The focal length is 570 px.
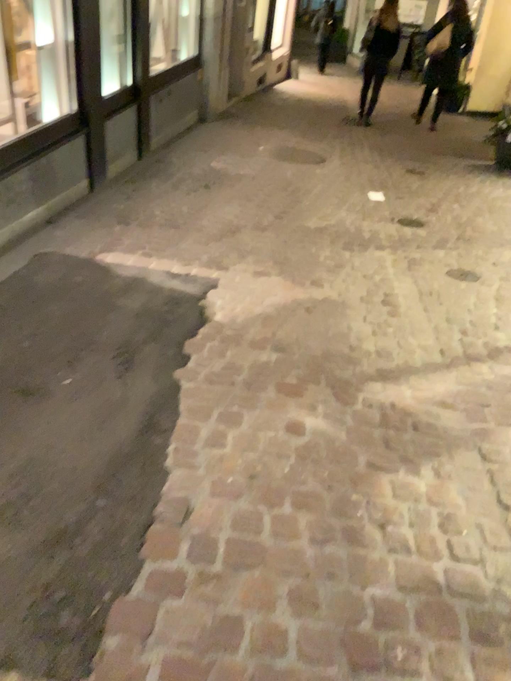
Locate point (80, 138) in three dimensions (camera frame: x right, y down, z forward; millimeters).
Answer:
(-1109, -1237, 3615)

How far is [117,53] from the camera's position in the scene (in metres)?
4.38

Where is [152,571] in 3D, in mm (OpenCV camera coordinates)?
(-250, 582, 1386)

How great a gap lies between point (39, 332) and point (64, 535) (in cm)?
106

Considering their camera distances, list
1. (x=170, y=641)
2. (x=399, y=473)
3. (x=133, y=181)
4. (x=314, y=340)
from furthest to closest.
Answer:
1. (x=133, y=181)
2. (x=314, y=340)
3. (x=399, y=473)
4. (x=170, y=641)

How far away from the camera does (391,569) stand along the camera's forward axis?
4.85ft

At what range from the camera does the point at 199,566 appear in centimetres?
141

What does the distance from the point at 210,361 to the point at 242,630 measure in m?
1.15

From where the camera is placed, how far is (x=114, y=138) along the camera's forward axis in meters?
4.47

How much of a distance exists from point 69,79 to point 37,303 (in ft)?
7.88

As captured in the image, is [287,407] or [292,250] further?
[292,250]

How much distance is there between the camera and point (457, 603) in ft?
4.63

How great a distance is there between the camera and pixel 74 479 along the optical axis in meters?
1.63

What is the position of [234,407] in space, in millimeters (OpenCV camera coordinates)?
(-72, 263, 2027)

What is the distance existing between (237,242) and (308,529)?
2285 millimetres

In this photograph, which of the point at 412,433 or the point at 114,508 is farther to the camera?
the point at 412,433

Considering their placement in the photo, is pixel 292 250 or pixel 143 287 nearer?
pixel 143 287

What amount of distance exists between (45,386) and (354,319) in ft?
4.85

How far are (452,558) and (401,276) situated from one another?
2105mm

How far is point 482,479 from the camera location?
6.08 ft

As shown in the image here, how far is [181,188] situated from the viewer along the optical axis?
4410mm

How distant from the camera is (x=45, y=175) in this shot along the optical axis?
3287 millimetres

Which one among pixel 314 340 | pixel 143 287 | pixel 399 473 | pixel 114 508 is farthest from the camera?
pixel 143 287
